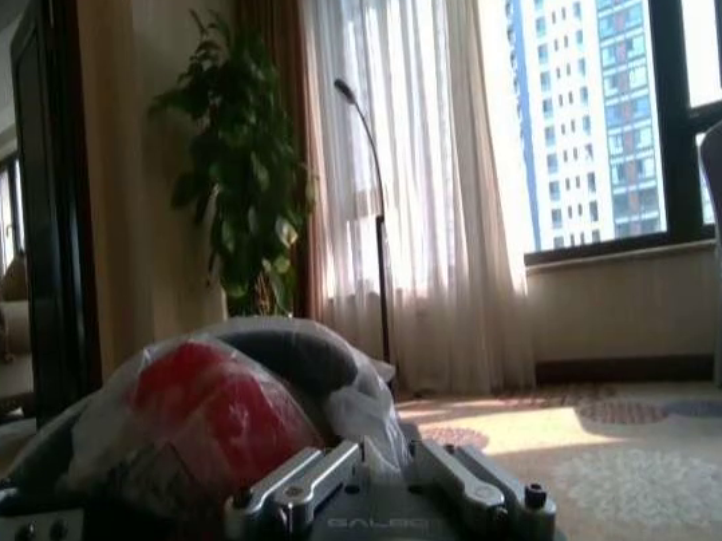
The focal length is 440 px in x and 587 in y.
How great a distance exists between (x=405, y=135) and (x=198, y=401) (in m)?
2.482

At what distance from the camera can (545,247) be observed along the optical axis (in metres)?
2.372

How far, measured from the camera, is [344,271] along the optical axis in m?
2.765

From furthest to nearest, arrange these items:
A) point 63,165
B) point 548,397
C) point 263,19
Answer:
1. point 263,19
2. point 63,165
3. point 548,397

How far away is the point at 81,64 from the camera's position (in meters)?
2.353

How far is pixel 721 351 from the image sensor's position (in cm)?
174.9

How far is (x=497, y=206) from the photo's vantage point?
227.9 centimetres

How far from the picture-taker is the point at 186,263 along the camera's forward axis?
2.397m

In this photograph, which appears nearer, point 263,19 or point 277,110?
point 277,110

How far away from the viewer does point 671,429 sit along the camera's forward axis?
143.2 cm

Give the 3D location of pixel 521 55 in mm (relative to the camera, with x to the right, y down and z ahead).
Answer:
(879, -881, 2434)

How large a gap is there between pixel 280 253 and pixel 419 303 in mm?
855

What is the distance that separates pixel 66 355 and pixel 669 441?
269.4 cm

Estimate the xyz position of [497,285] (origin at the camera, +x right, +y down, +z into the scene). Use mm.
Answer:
(714, 63, 2293)

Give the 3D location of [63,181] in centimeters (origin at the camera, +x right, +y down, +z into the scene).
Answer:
(-160.6, -35.9, 231.1)

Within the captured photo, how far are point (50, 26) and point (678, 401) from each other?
3.305 m

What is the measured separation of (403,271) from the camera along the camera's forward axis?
2.563 metres

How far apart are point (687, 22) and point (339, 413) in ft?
8.595

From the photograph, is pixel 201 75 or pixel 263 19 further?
pixel 263 19

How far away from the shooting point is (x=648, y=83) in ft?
7.135

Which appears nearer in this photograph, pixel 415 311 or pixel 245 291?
pixel 245 291

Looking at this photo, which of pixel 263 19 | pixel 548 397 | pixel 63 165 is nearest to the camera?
pixel 548 397

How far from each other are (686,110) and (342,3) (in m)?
1.919
